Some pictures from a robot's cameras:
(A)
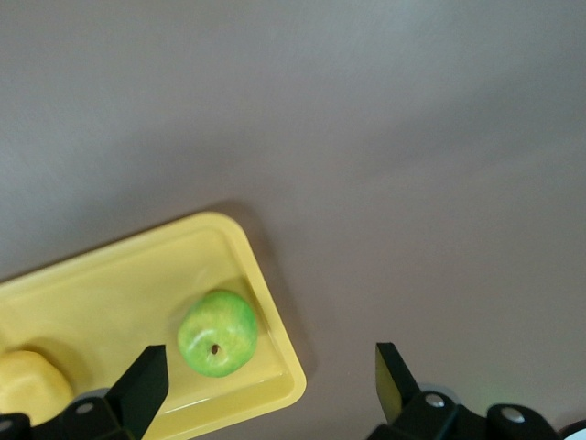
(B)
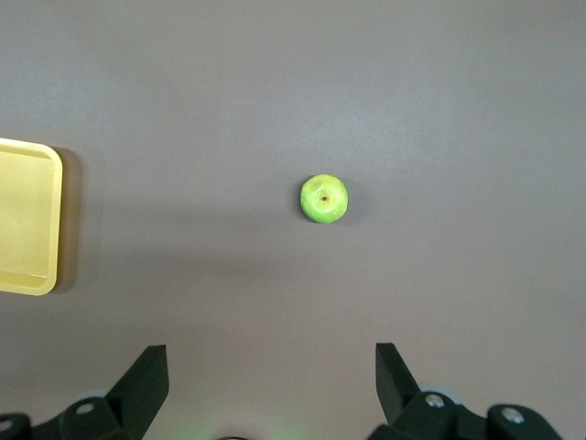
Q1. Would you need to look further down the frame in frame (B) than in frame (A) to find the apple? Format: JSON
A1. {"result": "no"}

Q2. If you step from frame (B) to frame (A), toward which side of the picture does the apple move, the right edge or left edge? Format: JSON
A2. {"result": "left edge"}

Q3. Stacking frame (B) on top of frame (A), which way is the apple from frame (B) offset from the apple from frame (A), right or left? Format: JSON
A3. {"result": "right"}

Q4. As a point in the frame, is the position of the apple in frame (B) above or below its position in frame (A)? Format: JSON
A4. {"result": "above"}

